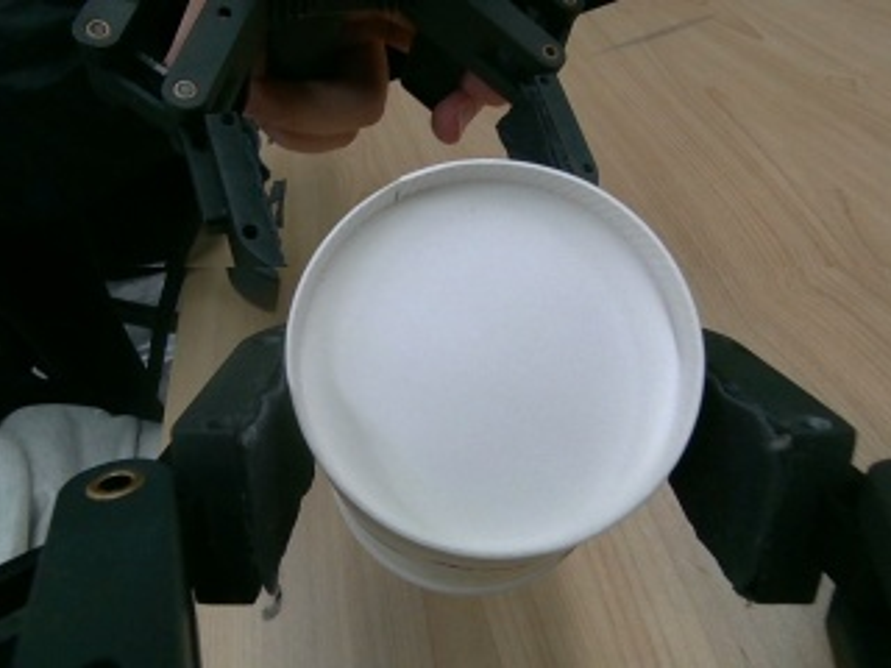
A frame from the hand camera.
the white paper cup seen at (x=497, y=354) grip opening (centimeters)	5.4
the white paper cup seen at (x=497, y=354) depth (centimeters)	8.2
